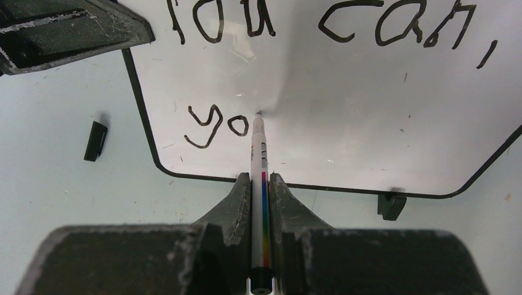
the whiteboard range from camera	18.6 centimeters
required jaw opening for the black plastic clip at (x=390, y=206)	2.6 centimeters
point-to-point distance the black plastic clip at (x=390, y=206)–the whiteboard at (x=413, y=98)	11.2 centimeters
